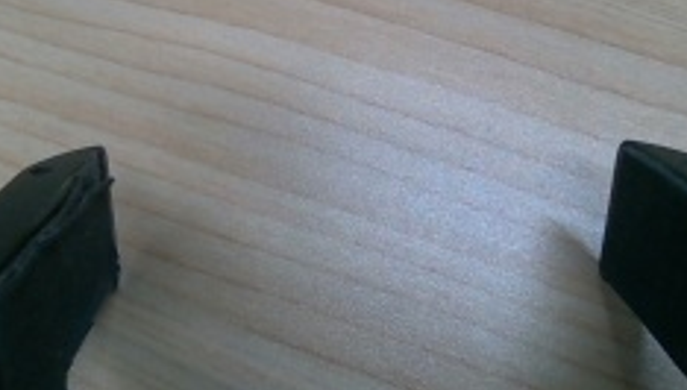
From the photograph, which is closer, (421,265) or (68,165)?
(68,165)

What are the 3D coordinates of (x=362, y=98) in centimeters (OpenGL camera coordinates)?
(0.3, 1.9, -12.1)

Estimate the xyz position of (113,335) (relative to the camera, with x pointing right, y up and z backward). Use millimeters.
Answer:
(-36, -22, -100)

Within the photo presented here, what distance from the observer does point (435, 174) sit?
116 millimetres

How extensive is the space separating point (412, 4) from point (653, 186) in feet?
0.217

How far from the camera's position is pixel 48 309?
0.070m

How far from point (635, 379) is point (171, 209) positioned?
7.9 centimetres

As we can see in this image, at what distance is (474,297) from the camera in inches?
4.21

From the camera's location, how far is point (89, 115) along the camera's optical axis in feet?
0.379

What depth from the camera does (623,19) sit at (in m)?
0.133

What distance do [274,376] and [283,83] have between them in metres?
0.054

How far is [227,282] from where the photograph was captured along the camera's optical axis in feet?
0.344

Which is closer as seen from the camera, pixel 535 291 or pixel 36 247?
pixel 36 247

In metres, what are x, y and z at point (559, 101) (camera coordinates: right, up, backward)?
(0.041, 0.018, -0.123)

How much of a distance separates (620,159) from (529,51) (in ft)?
0.148

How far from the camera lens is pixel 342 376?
0.330ft

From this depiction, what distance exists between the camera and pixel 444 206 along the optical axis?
11.3 centimetres

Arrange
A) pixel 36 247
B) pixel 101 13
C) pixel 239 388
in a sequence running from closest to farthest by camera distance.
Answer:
pixel 36 247 → pixel 239 388 → pixel 101 13

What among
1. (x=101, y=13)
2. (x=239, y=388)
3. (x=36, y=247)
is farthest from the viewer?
(x=101, y=13)

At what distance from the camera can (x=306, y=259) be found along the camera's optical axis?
108 millimetres

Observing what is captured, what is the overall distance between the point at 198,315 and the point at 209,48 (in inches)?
2.07

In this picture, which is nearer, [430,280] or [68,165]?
[68,165]
